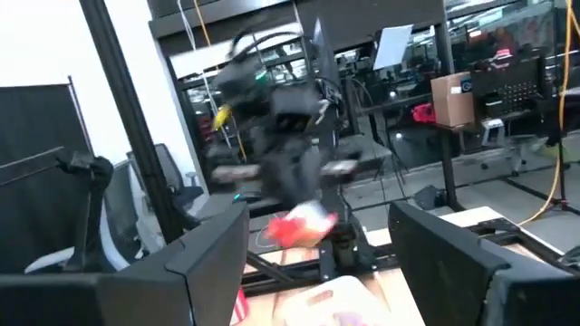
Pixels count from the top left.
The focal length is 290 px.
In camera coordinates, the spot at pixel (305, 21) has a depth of 11 feet.
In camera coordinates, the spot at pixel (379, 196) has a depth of 10 feet.
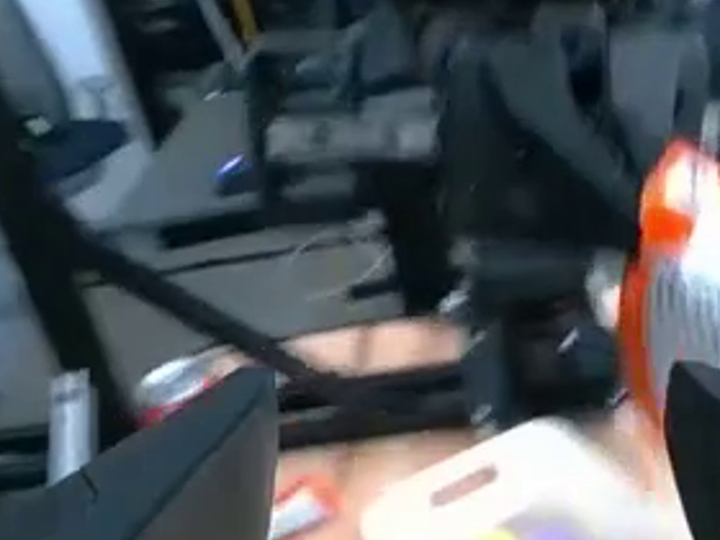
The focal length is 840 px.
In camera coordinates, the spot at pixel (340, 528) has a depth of 2 feet.
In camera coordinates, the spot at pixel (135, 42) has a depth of 12 feet.
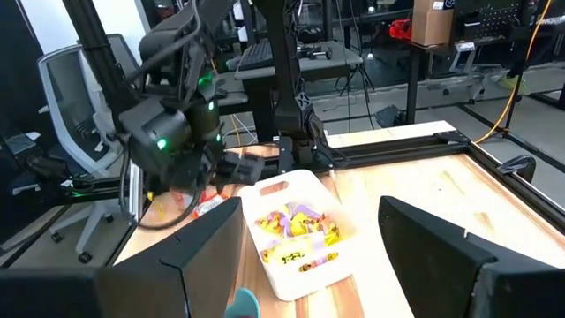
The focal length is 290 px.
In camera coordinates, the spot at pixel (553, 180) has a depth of 6 feet.
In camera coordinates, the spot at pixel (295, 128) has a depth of 2 feet.
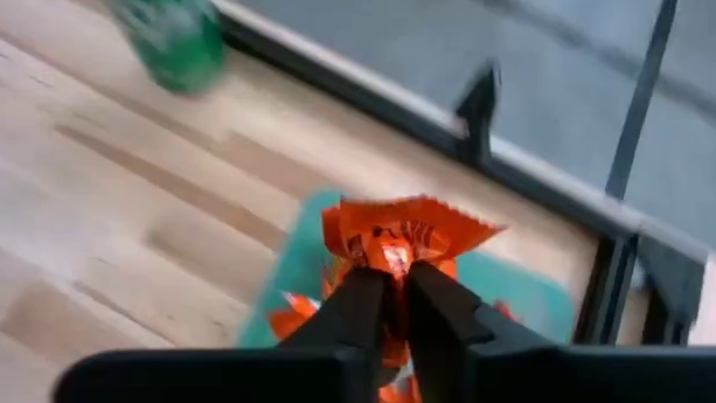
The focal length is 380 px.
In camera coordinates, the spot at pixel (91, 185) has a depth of 1 foot.
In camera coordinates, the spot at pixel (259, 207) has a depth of 1 foot.
